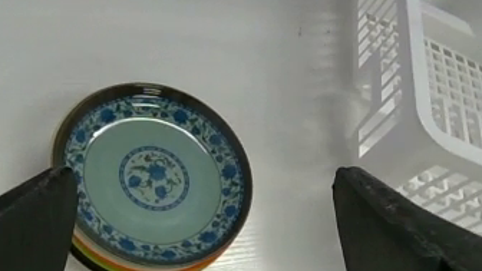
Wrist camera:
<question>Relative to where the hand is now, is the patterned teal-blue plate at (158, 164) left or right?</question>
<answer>left</answer>
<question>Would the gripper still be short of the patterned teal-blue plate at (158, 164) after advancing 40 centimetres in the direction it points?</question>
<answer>no</answer>
